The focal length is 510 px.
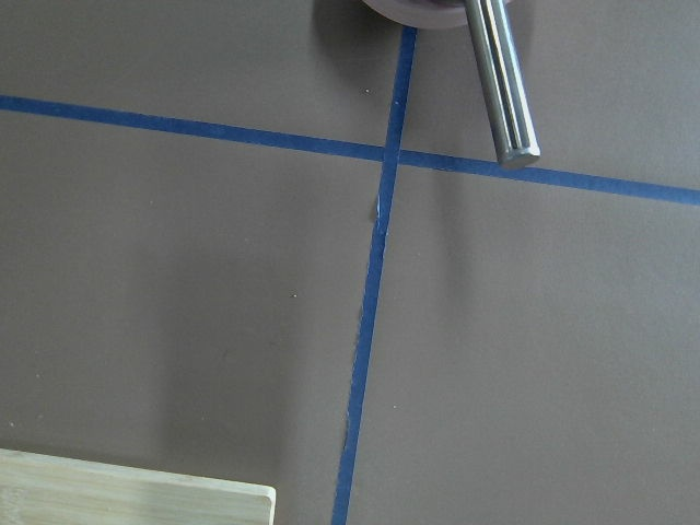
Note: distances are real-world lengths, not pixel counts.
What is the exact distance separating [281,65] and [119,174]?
134 mm

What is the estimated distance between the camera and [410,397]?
34.4 cm

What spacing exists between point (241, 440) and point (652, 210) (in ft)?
1.050

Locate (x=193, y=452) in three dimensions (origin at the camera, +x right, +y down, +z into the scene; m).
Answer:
(-0.108, 0.131, 0.346)

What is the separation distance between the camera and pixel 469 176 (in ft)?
1.129

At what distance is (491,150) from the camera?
1.129 ft

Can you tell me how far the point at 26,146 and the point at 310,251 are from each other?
0.687 feet

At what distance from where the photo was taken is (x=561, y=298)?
1.123 ft

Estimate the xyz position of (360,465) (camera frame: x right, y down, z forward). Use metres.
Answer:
(0.006, 0.139, 0.344)

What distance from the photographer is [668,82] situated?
342 mm

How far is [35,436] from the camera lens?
348mm

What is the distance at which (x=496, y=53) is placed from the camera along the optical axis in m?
0.238

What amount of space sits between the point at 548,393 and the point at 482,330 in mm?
61

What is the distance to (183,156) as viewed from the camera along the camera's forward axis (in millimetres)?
347

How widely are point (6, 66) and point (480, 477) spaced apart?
43.3 centimetres

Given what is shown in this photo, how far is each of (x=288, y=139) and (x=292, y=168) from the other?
2.0 centimetres

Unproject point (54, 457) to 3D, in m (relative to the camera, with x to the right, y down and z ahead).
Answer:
(-0.202, 0.134, 0.342)

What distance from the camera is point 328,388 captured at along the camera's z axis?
344 millimetres
